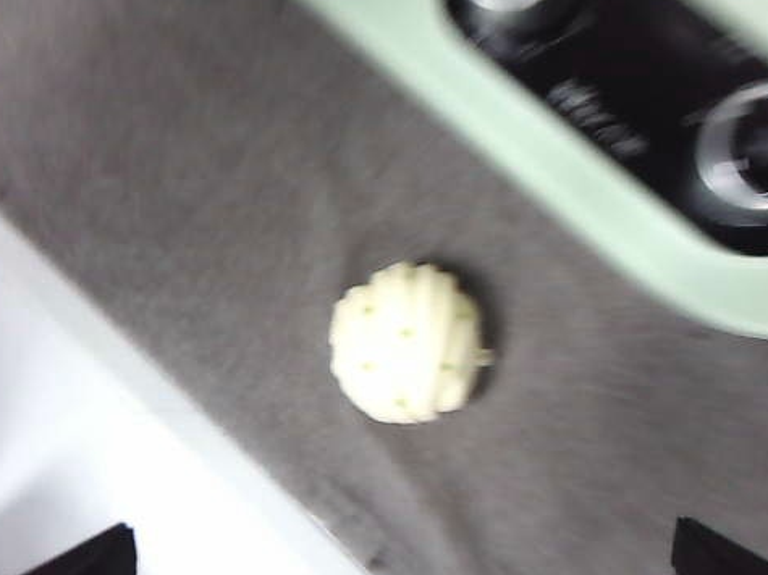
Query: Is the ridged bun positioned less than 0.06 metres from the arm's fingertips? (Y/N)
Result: N
